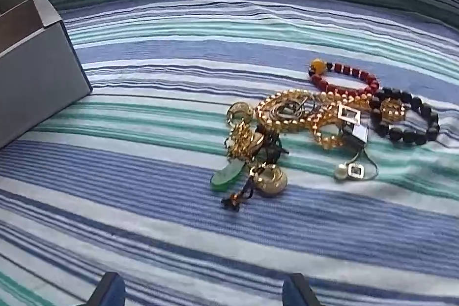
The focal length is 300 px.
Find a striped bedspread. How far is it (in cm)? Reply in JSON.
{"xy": [19, 251], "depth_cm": 21.0}
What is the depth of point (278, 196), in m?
0.204
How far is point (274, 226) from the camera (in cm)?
19.2
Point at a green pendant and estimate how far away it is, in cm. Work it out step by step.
Position in the image: (221, 180)
Edge pixels: (212, 189), (242, 159)
Size in the image = √((242 − 212)² + (189 − 159)²) = 42 px
Real size ≈ 3.2 cm
Depth = focal length × real size / size in the image = 300 × 3.2 / 42 = 22.9 cm
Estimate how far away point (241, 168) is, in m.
0.218
